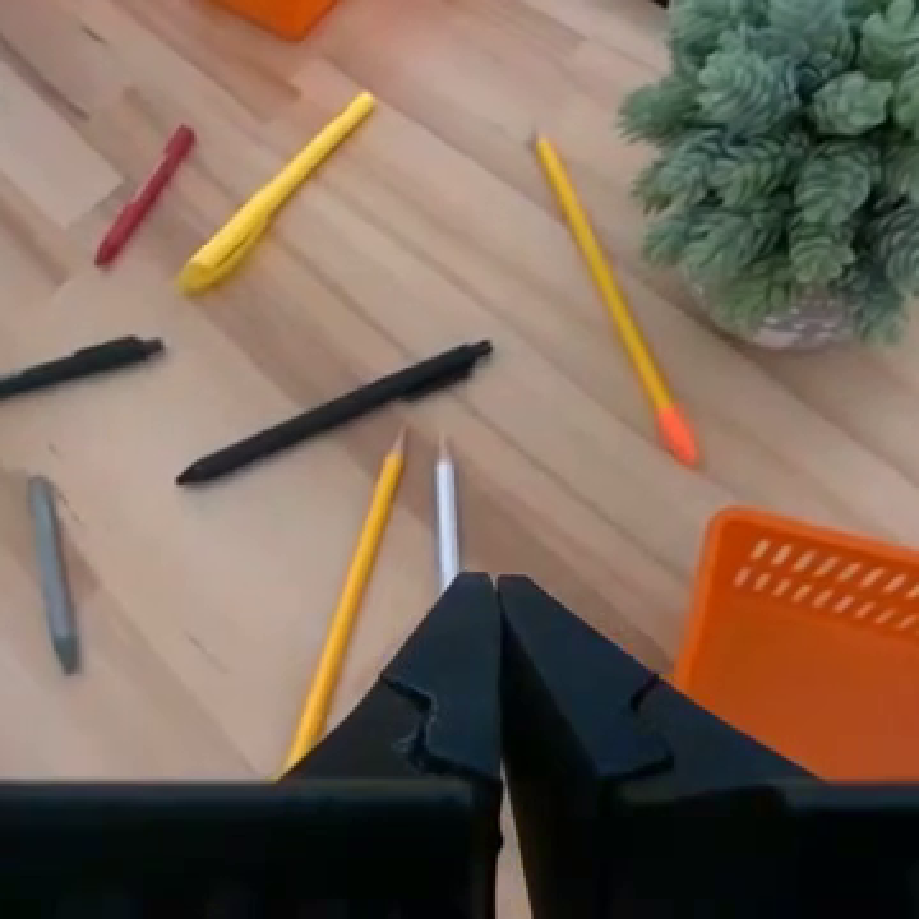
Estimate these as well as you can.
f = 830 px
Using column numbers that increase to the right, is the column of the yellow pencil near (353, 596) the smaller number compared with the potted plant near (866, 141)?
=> Yes.
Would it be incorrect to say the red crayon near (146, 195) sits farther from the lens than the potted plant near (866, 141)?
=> No.
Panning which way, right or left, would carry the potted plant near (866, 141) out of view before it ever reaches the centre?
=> Left.
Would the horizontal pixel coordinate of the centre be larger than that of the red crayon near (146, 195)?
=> Yes.
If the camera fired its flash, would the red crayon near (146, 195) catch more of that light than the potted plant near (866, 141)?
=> No.
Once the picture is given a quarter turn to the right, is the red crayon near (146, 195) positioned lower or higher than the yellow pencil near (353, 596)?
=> Higher.
